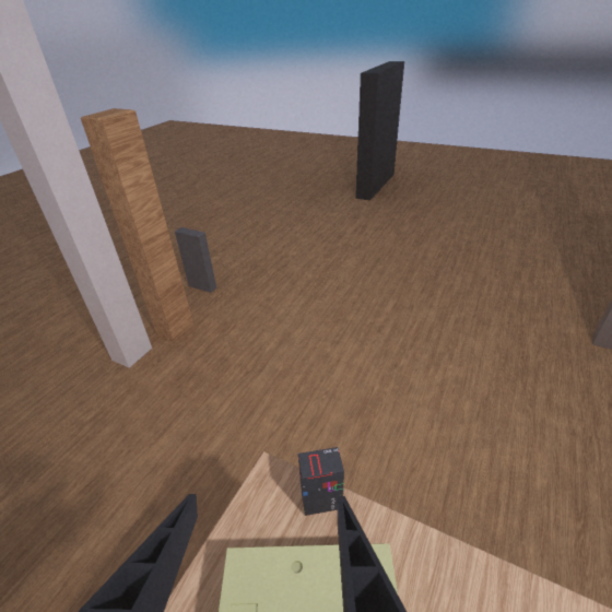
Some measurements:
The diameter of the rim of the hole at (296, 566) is 12 millimetres.
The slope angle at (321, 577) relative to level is 0 degrees.
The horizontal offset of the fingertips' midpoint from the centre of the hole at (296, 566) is 93 millimetres.
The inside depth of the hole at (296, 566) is 5 millimetres.
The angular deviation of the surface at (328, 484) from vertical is 0 degrees.
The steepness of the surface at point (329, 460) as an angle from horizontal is 0 degrees.
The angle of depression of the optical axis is 37 degrees.
